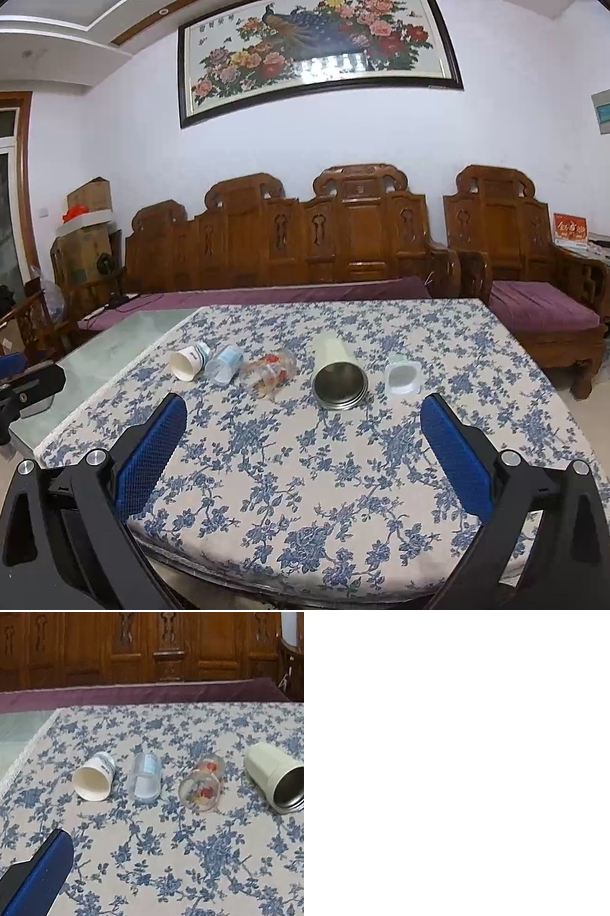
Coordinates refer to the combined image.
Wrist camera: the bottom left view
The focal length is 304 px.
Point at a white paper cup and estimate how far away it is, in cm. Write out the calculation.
Pixel: (95, 777)
Opposite edges: (84, 763), (109, 795)
Apparent size = √((109 − 84)² + (795 − 763)²) = 41 px
Physical size ≈ 7.0 cm
Depth = focal length × physical size ÷ apparent size = 304 × 7.0 ÷ 41 = 51.9 cm
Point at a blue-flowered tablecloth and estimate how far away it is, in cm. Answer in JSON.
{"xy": [194, 868], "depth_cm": 39.0}
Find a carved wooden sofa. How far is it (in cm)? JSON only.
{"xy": [155, 647], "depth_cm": 149.4}
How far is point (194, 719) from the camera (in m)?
0.828
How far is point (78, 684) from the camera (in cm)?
151.7
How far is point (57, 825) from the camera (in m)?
0.452
